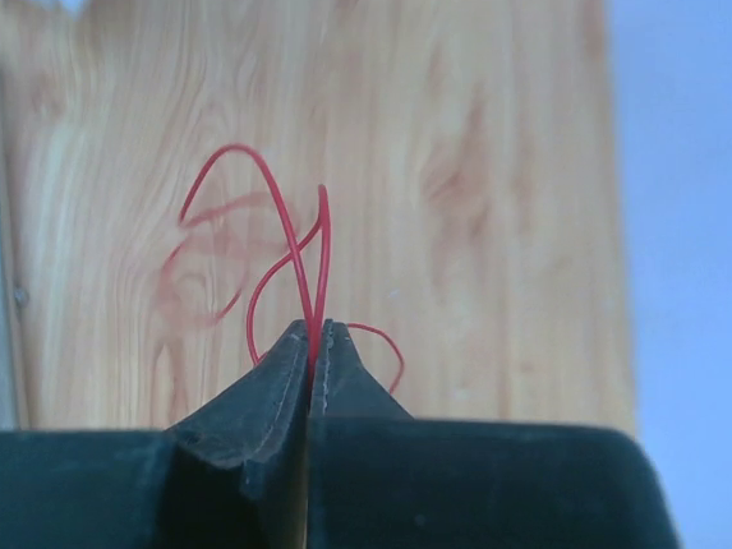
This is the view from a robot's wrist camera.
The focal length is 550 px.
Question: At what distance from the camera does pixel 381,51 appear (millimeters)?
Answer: Maybe 406 mm.

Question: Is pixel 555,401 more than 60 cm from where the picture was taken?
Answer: no

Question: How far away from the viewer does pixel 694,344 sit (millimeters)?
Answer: Somewhere near 390 mm.

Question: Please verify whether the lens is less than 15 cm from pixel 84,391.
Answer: no

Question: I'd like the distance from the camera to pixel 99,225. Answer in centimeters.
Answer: Close to 31.4 cm.

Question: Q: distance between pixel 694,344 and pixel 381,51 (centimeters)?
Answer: About 30.3 cm apart.

